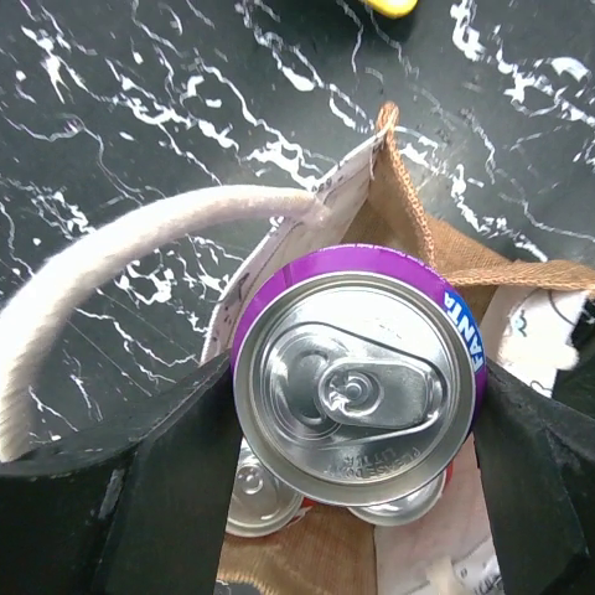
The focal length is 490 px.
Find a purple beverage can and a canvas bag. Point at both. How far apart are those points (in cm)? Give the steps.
Purple beverage can: at (361, 362), depth: about 11.0 cm
Canvas bag: at (325, 554), depth: about 24.9 cm
Difference in the image plane: about 11.8 cm
Depth difference = 24.9 - 11.0 = 13.9 cm
Straight-line distance = sqrt(difference in the image plane^2 + depth difference^2) = sqrt(11.8^2 + 13.9^2) = 18.2 cm
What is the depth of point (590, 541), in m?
0.066
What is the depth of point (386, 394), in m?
0.112
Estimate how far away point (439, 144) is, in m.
0.346
